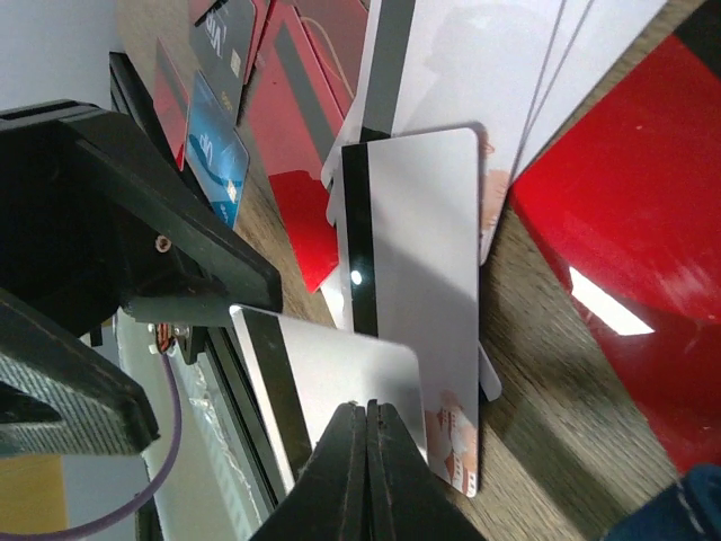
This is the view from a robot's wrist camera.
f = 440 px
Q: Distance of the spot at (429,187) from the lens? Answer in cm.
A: 10.1
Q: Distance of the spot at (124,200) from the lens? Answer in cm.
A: 11.7
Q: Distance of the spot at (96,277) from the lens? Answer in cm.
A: 14.2
